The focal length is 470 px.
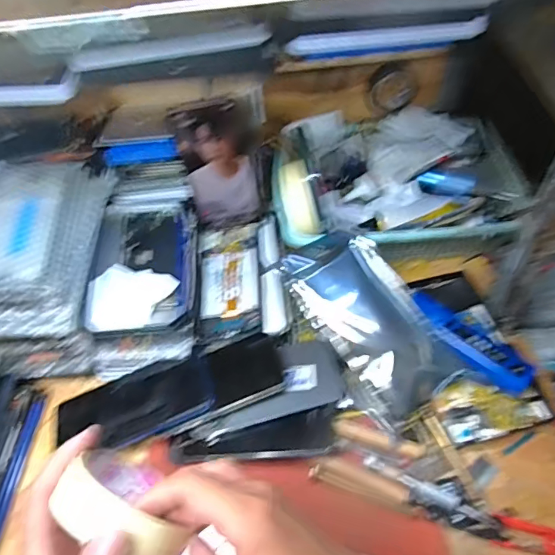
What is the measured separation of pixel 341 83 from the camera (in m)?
0.55

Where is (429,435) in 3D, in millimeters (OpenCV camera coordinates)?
(140, 145, 432)

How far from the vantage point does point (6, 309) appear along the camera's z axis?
42.2cm

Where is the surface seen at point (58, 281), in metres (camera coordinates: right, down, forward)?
(-0.197, 0.003, 0.421)

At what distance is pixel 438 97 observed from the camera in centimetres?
57.2

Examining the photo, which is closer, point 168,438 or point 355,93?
point 168,438

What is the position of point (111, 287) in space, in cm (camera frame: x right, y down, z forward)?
(-17.0, 1.0, 48.1)

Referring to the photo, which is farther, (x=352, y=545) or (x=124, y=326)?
(x=124, y=326)

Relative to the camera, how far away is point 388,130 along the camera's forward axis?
0.59 m

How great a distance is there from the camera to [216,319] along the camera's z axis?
49.9cm

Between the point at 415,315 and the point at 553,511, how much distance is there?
0.640 ft

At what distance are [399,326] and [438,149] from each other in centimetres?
22.6

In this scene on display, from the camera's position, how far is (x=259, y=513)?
0.25 metres

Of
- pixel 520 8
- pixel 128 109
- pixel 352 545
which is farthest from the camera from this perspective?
pixel 128 109

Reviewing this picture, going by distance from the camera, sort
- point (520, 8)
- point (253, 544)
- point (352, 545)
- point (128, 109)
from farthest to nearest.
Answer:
point (128, 109), point (520, 8), point (352, 545), point (253, 544)

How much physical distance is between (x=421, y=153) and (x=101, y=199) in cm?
36.3

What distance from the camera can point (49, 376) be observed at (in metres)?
0.48

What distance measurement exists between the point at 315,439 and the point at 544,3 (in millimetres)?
442

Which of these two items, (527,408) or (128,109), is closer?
(527,408)

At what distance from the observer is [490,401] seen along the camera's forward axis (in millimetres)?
446

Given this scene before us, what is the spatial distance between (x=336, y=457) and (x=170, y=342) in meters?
0.19

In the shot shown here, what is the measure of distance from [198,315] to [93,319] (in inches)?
4.03

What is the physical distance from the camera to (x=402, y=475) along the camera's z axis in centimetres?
40.5
